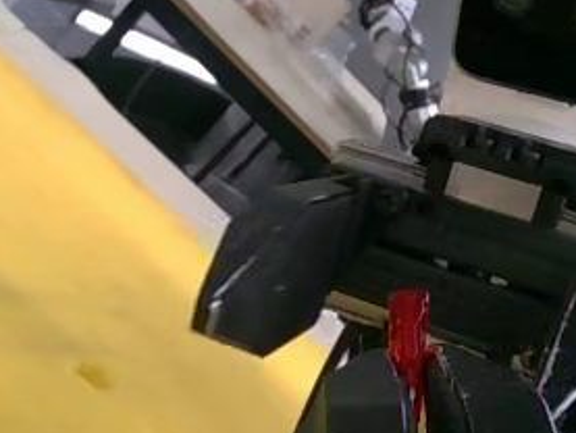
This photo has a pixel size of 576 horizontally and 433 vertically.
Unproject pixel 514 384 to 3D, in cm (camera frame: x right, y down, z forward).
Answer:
(2.2, 1.6, 7.8)

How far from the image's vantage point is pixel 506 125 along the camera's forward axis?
7.13 inches

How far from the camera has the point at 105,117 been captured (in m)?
0.669

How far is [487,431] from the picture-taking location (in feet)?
0.231

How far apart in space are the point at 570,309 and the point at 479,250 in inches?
1.36

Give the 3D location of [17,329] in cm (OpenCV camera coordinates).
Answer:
(-12.2, 5.1, 37.2)

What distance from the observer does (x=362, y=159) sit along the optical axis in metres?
0.185

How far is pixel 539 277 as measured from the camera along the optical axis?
0.576ft

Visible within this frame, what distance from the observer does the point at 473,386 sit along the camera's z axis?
77mm

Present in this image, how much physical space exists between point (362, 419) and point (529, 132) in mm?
124

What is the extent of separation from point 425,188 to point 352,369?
0.104 meters

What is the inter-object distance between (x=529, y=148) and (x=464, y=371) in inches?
4.14

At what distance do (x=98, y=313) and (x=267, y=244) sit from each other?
28.9 cm

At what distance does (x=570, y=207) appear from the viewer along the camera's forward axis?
0.585 ft

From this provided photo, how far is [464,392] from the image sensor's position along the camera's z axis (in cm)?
7.6

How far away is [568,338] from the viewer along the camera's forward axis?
0.504 feet

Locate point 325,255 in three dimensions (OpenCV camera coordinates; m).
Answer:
(0.008, 0.008, 0.169)
